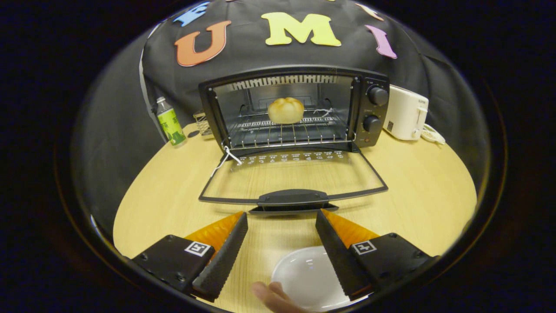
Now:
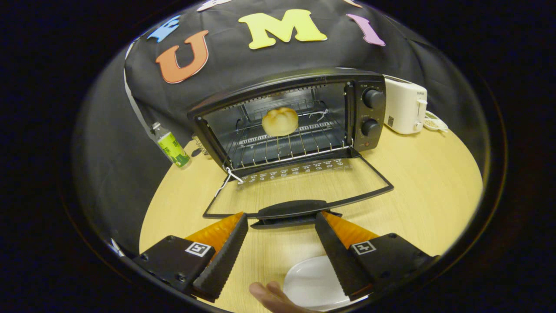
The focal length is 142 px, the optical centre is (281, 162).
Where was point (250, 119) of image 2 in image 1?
[254, 108]
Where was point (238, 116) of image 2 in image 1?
[243, 101]
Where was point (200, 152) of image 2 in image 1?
[197, 134]
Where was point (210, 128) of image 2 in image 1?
[218, 101]
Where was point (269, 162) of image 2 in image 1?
[271, 145]
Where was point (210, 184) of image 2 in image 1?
[201, 165]
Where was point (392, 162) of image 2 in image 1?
[388, 162]
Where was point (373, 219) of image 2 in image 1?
[369, 211]
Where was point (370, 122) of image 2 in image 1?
[372, 117]
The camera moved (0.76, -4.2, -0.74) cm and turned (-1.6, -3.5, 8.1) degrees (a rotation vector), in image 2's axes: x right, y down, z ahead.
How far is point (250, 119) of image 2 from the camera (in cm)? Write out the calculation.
In image 1: (254, 108)
Lens distortion: too large to triangulate
Depth by eye ≈ 41.9 cm
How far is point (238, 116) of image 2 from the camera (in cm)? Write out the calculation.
In image 1: (243, 101)
Lens distortion: too large to triangulate
Depth by eye ≈ 36.6 cm
